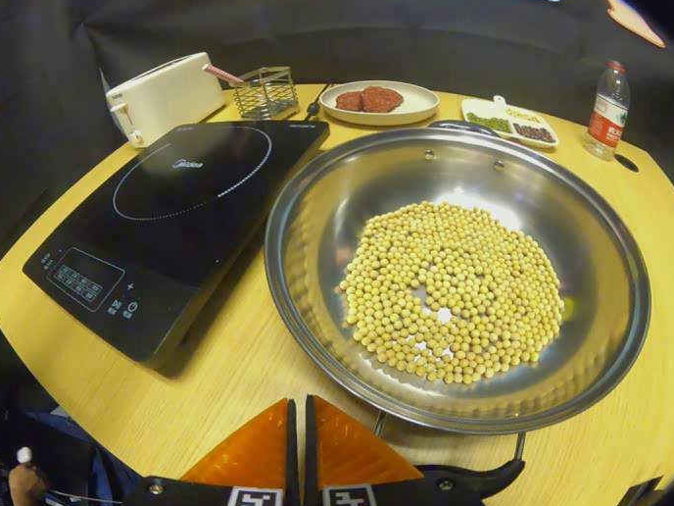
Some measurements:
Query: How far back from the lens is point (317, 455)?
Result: It's roughly 8.6 cm from the lens.
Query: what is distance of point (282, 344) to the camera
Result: The depth is 22.1 cm.
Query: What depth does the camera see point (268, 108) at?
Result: Looks like 46.8 cm.
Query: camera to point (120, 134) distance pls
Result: Close to 77.8 cm.
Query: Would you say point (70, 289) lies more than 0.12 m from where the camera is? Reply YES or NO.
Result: YES
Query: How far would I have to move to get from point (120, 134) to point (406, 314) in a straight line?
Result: About 105.1 cm.
